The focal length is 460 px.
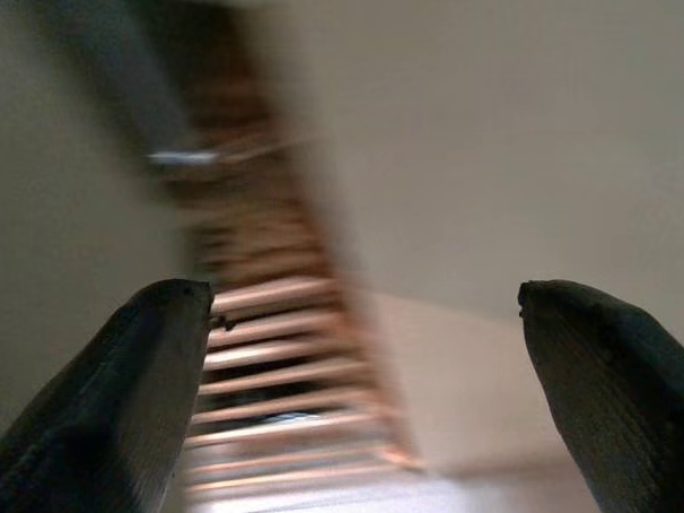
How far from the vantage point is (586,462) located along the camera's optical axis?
0.076 metres

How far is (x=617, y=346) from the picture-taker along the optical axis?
0.222 feet

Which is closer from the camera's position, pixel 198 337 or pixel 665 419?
pixel 665 419

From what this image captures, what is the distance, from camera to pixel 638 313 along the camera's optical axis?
7.3 centimetres

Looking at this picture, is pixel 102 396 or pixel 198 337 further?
pixel 198 337

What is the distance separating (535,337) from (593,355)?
2.0cm

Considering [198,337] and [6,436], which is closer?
[6,436]

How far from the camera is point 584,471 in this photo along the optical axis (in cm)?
7.7

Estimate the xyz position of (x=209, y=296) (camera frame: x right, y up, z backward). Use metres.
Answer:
(-0.029, -0.009, -0.099)

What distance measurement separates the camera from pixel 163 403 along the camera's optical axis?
7.2cm

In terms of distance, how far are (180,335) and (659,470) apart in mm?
74

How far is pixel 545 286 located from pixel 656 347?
27 mm

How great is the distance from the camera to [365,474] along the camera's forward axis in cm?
80.3

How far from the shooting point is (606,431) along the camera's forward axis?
0.070m

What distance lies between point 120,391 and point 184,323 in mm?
21

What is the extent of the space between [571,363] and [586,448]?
0.54 inches

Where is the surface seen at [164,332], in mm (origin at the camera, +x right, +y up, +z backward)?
(-29, -12, -74)

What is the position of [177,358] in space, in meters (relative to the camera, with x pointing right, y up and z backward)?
(-0.028, -0.018, -0.078)

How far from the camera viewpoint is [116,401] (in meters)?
0.061

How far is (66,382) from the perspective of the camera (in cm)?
6.2
